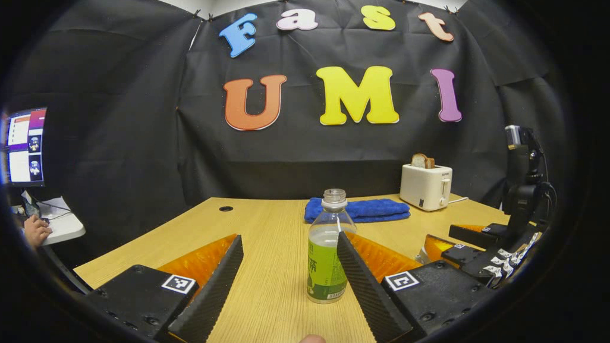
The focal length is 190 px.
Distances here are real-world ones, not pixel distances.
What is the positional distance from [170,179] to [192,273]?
0.79 metres

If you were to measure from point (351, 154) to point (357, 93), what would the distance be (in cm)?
26.7

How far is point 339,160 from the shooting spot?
0.68 metres

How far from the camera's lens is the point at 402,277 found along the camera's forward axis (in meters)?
0.07

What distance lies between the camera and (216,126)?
2.329 ft

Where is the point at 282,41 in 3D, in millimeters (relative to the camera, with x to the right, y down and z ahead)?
(-87, -652, 652)

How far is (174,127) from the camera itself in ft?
2.25

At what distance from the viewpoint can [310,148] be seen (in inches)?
27.03

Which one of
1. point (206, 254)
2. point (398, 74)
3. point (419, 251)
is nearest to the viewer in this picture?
point (206, 254)

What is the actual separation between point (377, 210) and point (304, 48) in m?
0.74

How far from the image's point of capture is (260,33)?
661 mm

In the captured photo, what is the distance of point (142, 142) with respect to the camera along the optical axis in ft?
1.78

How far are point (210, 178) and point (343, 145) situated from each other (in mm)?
567

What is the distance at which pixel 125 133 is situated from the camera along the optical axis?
1.538ft

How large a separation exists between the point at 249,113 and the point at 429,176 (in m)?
0.70

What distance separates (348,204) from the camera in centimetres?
56.4

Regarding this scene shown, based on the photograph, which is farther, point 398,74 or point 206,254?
point 398,74

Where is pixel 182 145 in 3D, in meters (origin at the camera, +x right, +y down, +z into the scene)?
(-0.542, -0.125, 0.708)

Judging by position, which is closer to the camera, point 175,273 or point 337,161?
point 175,273

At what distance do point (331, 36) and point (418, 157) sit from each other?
0.66 meters

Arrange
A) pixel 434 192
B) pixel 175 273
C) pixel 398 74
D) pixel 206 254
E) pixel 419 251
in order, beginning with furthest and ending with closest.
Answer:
pixel 398 74, pixel 434 192, pixel 419 251, pixel 206 254, pixel 175 273

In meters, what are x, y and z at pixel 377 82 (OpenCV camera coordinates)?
(0.292, -0.384, 0.630)

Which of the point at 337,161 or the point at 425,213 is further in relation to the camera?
the point at 337,161
